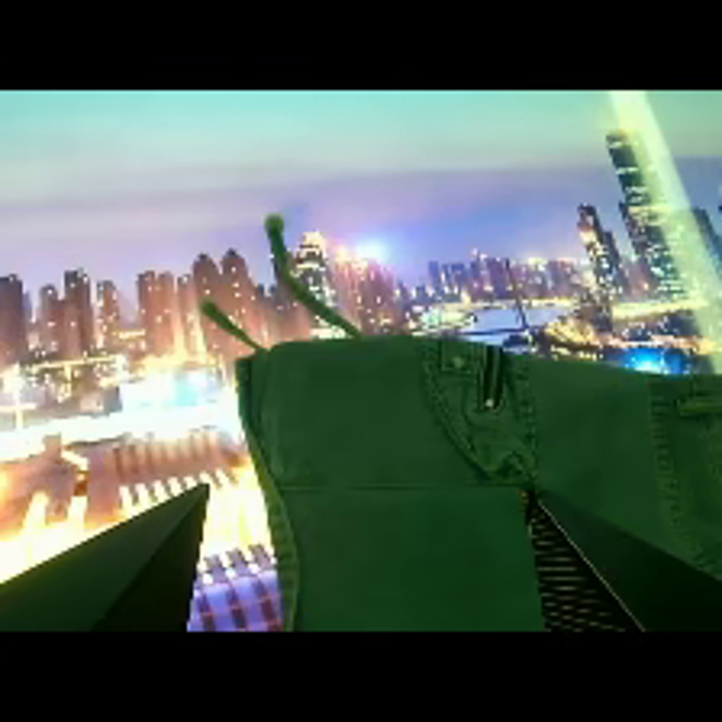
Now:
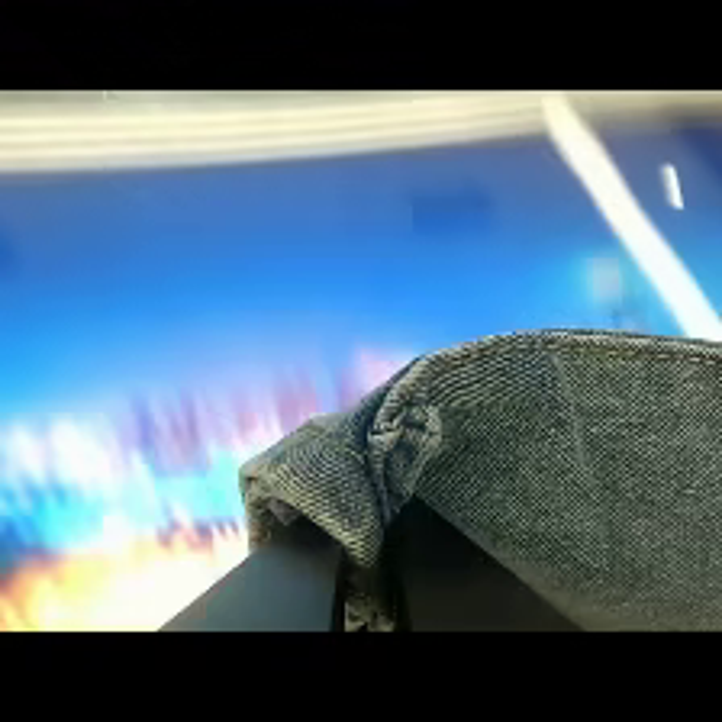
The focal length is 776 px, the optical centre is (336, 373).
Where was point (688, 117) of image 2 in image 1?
out of view
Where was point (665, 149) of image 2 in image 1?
out of view
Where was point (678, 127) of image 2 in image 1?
out of view
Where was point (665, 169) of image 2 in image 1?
out of view
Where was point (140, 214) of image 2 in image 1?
out of view
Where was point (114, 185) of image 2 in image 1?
out of view
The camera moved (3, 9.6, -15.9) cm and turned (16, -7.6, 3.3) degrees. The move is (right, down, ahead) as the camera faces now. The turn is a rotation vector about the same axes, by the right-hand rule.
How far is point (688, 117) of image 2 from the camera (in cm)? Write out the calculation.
Match in image 1: out of view, so can't triangulate
Estimated depth ≈ 91.9 cm
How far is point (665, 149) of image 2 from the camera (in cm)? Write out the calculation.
Match in image 1: out of view, so can't triangulate
Estimated depth ≈ 88.3 cm
